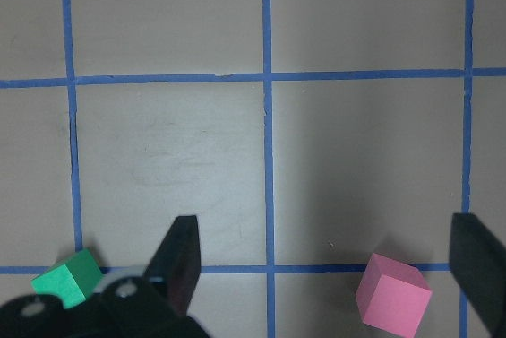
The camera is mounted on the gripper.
The TCP must translate sideways to align with the pink cube, by 9.1 cm right.
The camera sees the pink cube at a depth of 46.0 cm.
In the eye-in-hand camera, the up/down gap between the gripper's aim and the pink cube is 20.9 cm down.
